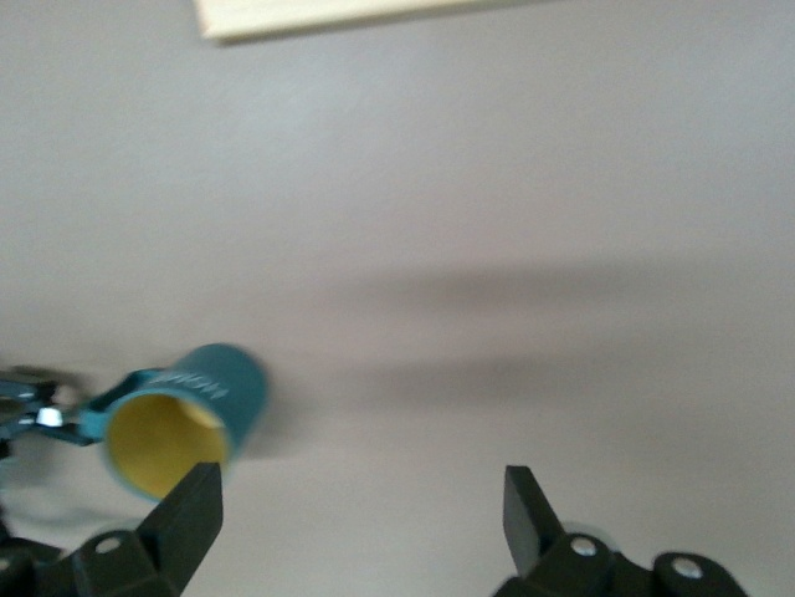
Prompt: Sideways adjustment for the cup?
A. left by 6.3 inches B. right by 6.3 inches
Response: A. left by 6.3 inches

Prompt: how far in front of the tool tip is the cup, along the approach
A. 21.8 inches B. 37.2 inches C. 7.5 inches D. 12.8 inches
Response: C. 7.5 inches

